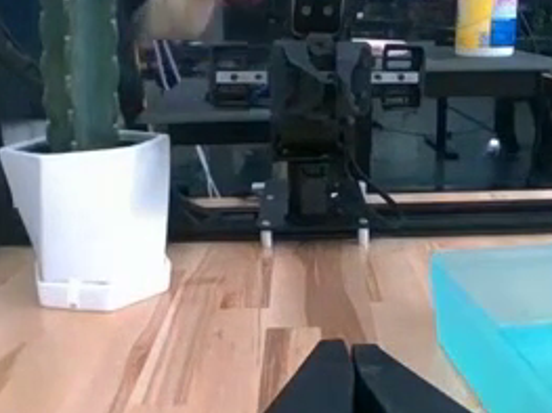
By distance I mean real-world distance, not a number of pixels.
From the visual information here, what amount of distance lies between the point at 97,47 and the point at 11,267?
0.901 ft

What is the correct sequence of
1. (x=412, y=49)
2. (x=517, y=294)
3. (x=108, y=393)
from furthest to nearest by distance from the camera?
(x=412, y=49), (x=517, y=294), (x=108, y=393)

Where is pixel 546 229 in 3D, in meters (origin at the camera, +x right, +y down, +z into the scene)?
(0.316, 0.027, 0.779)

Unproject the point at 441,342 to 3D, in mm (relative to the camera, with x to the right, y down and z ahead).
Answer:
(129, 106, 517)

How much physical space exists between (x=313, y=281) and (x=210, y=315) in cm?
11.6

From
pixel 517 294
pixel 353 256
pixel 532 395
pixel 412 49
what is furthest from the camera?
pixel 353 256

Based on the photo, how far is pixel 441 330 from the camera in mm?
514

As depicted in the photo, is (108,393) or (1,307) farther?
(1,307)

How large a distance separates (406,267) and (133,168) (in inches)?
11.27

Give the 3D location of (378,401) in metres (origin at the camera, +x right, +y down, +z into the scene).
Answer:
(0.013, 0.024, 0.081)

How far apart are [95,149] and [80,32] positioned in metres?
0.100

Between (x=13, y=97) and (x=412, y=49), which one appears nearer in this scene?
(x=412, y=49)

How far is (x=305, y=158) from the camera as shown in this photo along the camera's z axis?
759 millimetres

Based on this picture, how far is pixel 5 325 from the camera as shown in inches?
23.13

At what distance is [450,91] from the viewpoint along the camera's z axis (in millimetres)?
1240

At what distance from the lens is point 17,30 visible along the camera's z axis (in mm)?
795

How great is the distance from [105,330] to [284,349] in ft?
0.515

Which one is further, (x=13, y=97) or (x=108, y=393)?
(x=13, y=97)

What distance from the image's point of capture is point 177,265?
0.716m

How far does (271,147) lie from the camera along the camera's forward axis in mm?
779

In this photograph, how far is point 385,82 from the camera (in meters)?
0.599

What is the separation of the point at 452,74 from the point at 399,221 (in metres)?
0.514

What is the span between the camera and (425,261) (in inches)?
27.63
